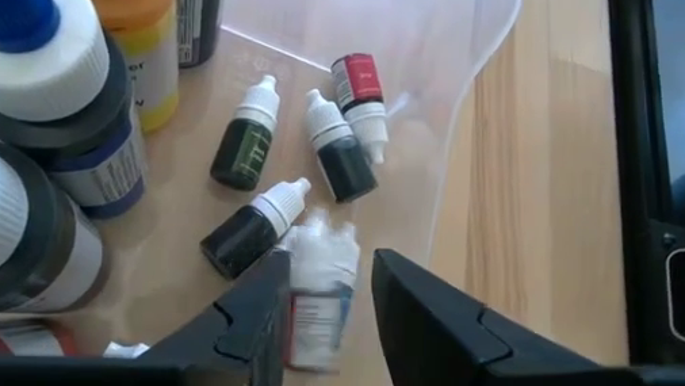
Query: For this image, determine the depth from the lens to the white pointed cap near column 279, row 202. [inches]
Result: 6.7
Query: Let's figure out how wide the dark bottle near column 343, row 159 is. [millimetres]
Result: 17
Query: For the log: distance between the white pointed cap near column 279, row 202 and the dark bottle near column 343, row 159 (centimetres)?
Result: 3.2
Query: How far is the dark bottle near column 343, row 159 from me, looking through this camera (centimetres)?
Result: 17.8
